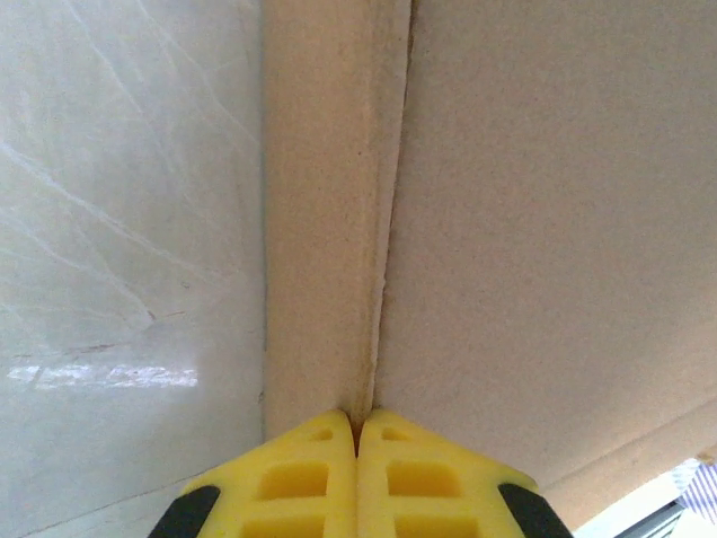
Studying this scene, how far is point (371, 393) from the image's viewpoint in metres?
0.090

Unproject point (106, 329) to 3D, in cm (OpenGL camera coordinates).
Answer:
(-5.9, -1.4, -10.2)

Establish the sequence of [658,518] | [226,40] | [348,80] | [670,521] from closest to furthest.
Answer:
[348,80] < [226,40] < [658,518] < [670,521]

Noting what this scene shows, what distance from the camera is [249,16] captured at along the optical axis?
0.097m

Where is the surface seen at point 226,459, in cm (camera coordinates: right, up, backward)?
(-4.1, -5.9, -13.5)

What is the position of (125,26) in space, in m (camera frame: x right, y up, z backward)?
(-0.045, 0.047, -0.085)

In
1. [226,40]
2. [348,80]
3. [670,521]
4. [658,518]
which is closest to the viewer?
[348,80]

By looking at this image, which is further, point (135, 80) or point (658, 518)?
point (658, 518)

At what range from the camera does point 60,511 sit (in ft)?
0.362

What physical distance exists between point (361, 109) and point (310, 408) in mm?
70

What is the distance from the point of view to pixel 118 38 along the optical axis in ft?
0.277

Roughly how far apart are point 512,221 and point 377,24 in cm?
5.3

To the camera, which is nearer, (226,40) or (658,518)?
(226,40)

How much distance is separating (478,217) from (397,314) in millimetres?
27

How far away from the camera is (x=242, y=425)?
0.442 ft

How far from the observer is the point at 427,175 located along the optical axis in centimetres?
8.4

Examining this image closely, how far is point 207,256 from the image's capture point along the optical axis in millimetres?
110

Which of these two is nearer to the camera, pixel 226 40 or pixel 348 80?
pixel 348 80

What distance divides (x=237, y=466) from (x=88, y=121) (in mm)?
72

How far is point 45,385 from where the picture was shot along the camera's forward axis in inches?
3.86

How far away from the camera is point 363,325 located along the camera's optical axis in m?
0.085

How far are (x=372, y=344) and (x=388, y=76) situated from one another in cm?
4.8

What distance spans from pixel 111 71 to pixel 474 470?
98mm
